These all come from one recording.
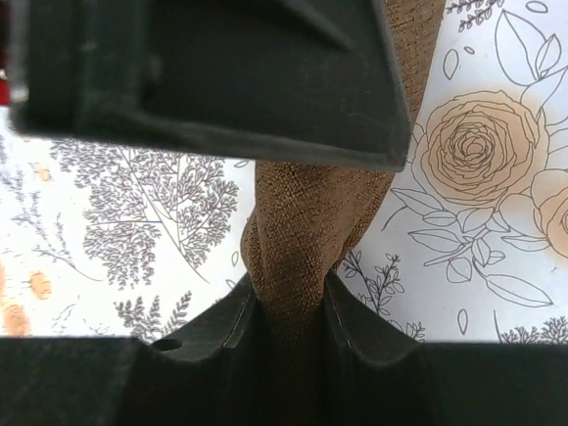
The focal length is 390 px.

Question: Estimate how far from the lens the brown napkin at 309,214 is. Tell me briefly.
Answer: 0.111 meters from the camera.

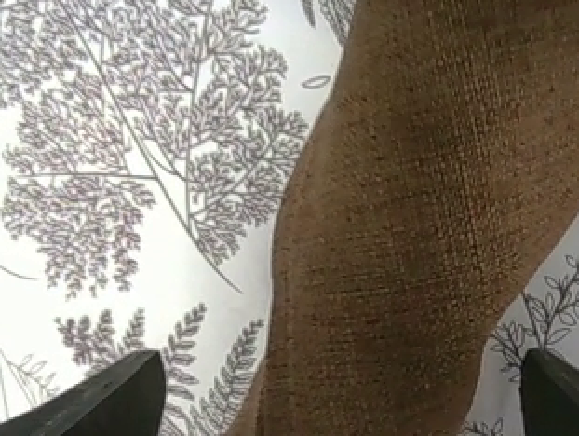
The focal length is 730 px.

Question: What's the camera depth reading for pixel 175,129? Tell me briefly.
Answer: Roughly 0.201 meters from the viewpoint.

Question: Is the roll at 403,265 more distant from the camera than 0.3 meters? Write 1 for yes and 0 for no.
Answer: 0

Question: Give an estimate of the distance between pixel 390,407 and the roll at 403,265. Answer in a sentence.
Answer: I get 0.028 meters.

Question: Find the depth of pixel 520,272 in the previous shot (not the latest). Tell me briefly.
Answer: Depth: 0.123 meters.

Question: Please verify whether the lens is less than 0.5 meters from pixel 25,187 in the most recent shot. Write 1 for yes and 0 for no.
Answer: 1

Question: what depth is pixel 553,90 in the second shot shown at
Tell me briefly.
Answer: About 0.123 meters.

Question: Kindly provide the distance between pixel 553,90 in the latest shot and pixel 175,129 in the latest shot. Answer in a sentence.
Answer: I'd say 0.108 meters.

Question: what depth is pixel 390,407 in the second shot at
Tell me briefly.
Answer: Maybe 0.138 meters.

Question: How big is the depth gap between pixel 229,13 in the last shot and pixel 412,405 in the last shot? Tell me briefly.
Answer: By about 0.054 meters.

